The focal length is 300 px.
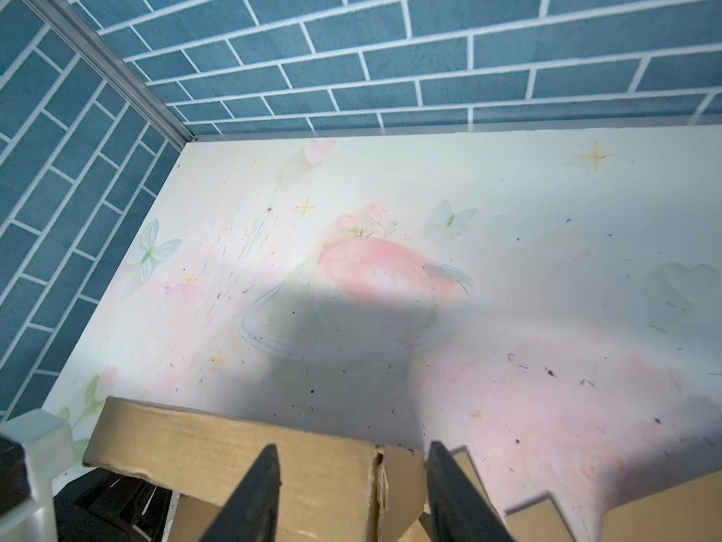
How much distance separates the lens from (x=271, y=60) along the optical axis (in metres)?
0.431

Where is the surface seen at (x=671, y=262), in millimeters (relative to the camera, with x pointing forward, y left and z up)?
(268, -260, 7)

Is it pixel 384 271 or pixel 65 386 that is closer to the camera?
pixel 384 271

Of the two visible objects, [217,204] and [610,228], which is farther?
[217,204]

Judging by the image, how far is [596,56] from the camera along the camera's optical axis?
314 millimetres

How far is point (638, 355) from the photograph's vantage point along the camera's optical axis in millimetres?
248

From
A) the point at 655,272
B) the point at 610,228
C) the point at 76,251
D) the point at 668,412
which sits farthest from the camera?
the point at 76,251

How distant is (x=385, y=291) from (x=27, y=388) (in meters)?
0.601

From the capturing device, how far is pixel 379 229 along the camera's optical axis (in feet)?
1.226

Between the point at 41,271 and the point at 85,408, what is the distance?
0.738 ft

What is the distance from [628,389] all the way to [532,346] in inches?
2.67

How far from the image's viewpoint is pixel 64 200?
1.594 feet

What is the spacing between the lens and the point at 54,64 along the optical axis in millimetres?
460

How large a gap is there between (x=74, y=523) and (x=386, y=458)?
20.1 cm

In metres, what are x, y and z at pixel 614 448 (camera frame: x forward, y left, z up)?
(0.228, -0.187, -0.123)

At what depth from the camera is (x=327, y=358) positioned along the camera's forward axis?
0.326 m

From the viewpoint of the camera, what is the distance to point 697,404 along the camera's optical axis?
0.739ft

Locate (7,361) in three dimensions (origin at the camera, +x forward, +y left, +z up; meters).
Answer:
(0.441, 0.543, -0.130)

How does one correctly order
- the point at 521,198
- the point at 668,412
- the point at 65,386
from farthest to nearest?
the point at 65,386, the point at 521,198, the point at 668,412

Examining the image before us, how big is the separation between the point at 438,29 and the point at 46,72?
567 mm

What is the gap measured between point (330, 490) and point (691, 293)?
31.2 cm

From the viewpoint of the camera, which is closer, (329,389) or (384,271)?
(329,389)

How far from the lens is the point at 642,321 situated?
257mm
